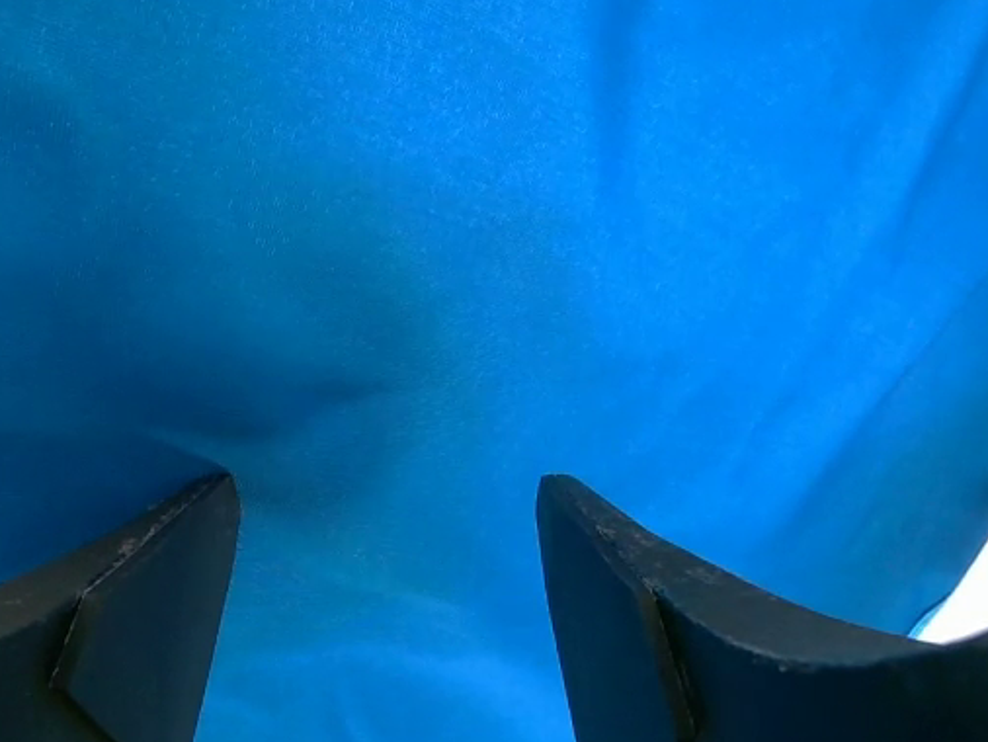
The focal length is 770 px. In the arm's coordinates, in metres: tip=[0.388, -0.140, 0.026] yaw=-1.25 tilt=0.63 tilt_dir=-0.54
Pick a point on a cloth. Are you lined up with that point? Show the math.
Cloth: at (393, 225)
Going straight down, the gripper lands at: (353, 454)
Offset right in the image ≈ 0.009 m
Offset up in the image ≈ 0.047 m
Image right, in the arm's axes = (cos(yaw), sin(yaw)) = (cos(-1.25), sin(-1.25)) = (0.315, -0.949)
Image up, in the arm's axes = (-sin(yaw), cos(yaw)) = (0.949, 0.315)
Move = offset right × image right + offset up × image up = 0.009 × (0.315, -0.949) + 0.047 × (0.949, 0.315) = (0.047, 0.006) m
Goal = tip + move = (0.388, -0.140) + (0.047, 0.006) = (0.435, -0.134) m
Length of the move = √(0.047² + 0.006²) = 0.047 m
Lined up (within 0.02 m)? 0.047 ≥ 0.02, so no
